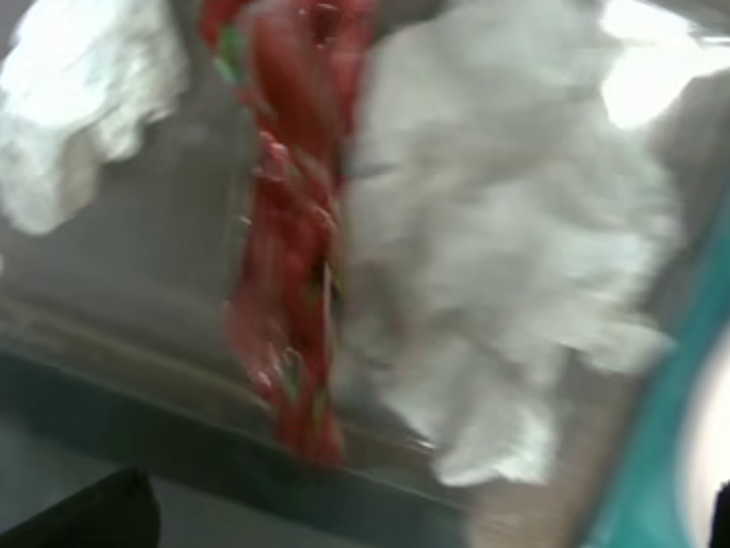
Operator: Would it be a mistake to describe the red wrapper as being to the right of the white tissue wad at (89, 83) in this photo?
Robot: no
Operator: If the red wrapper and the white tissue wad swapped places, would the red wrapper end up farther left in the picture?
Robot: yes
